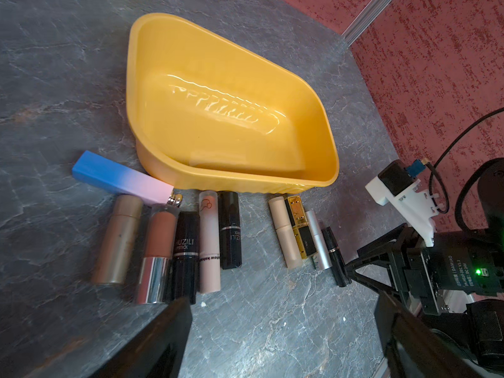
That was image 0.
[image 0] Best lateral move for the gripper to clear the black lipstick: left.
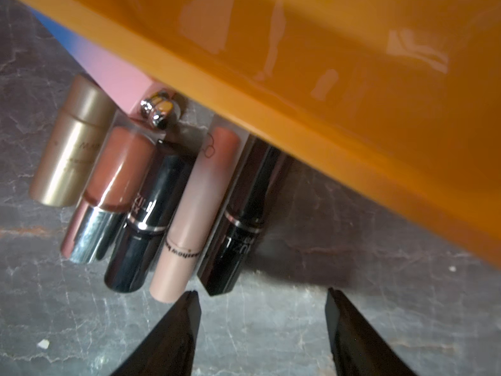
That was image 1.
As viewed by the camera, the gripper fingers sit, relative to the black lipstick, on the right.
